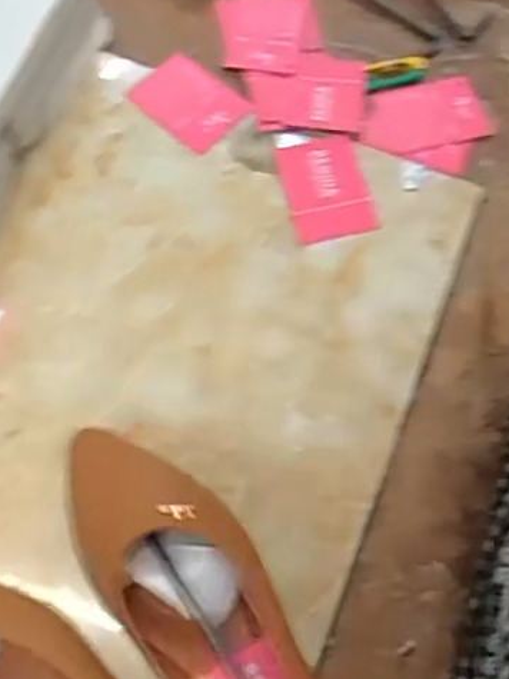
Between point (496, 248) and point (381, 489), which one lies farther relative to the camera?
point (496, 248)

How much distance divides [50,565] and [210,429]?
12.0 centimetres

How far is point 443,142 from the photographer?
1.882 ft

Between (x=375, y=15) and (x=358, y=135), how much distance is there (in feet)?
0.396

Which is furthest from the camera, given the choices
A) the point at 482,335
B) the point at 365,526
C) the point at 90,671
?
the point at 482,335

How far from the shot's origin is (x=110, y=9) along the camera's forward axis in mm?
610

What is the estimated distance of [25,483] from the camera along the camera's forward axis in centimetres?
46.5

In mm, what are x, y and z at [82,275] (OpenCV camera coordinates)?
(-112, -42, 517)

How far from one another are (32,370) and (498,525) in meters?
0.315

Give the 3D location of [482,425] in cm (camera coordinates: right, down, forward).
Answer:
(14.0, 5.3, 50.0)

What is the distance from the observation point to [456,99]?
59.2 centimetres

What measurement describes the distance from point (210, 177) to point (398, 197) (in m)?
0.128

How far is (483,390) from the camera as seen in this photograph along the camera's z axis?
1.663ft

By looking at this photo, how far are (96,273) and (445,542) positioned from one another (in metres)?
0.272

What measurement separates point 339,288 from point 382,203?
69 mm

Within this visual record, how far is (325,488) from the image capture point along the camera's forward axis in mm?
476

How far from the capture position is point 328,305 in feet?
1.706

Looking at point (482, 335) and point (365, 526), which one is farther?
point (482, 335)

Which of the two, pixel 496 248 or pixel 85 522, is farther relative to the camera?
pixel 496 248

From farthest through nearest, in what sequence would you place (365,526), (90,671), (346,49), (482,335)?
(346,49), (482,335), (365,526), (90,671)

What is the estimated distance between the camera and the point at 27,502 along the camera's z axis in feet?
1.518

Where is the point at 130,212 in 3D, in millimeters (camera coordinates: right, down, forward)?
(-83, -85, 537)

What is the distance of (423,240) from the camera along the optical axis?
1.774 feet
